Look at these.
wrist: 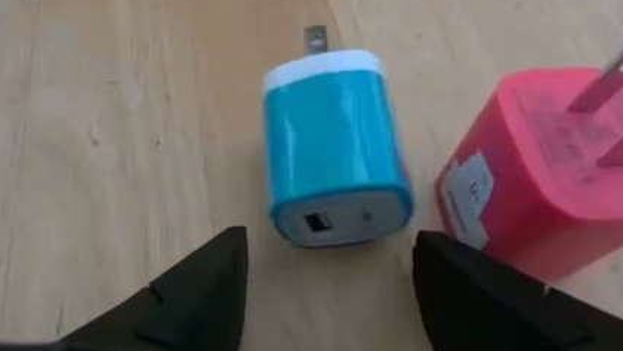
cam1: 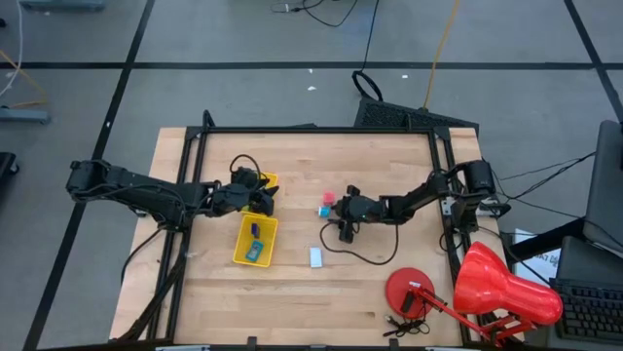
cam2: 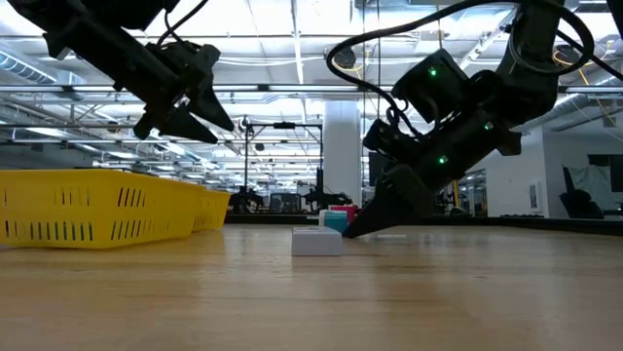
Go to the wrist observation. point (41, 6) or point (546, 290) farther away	point (41, 6)
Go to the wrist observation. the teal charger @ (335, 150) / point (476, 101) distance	0.07 m
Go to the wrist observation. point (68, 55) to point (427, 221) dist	0.11 m
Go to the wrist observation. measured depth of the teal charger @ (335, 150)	0.09 m
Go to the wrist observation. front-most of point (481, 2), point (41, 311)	point (41, 311)
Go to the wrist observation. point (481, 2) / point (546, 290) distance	0.12 m
